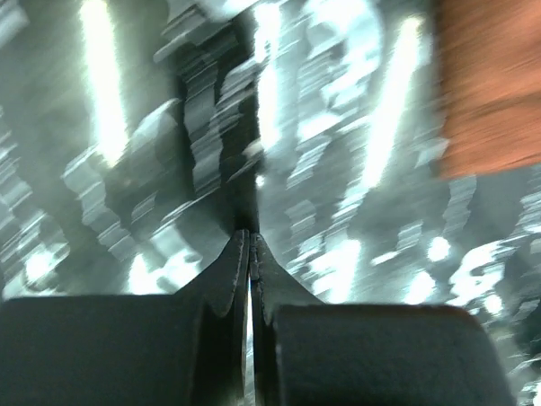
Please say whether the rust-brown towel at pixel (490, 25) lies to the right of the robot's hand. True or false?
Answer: true
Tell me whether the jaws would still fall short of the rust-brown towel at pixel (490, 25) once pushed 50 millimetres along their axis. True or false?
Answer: false
